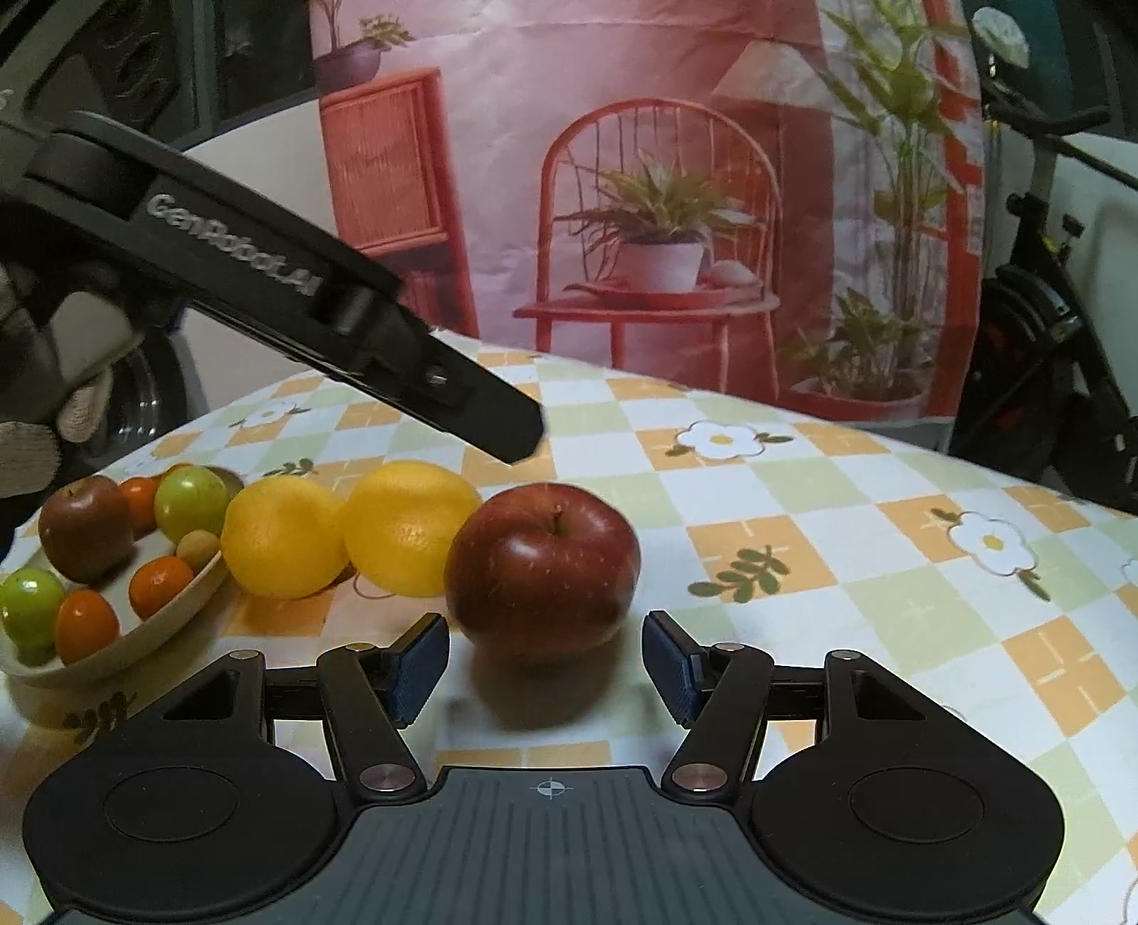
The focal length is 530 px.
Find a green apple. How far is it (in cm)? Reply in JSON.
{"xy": [191, 499], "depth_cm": 23.4}
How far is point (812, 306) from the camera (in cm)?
81.7
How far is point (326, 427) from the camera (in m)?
0.395
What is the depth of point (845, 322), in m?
0.828
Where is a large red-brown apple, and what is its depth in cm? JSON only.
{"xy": [543, 566], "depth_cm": 14.0}
